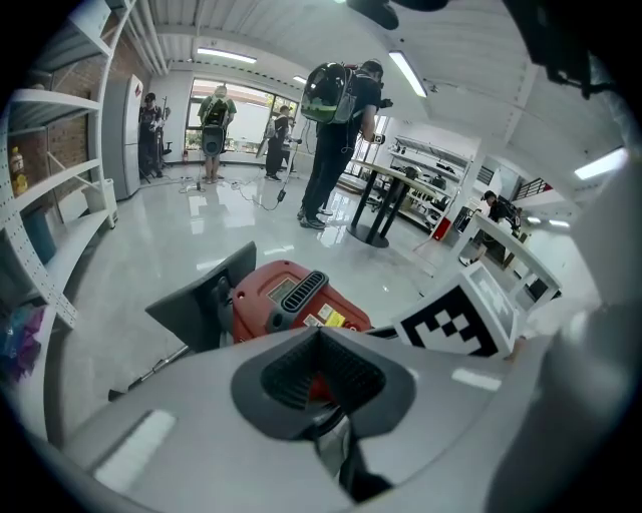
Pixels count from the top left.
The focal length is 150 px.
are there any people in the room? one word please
yes
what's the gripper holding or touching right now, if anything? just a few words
possibly a red and black device
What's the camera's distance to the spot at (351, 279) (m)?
1.031 m
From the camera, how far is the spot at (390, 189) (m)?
1.250 m
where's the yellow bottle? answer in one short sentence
it's on the white shelf on the left.
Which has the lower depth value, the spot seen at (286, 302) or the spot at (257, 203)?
The spot seen at (286, 302)
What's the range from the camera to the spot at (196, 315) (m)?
0.243 m
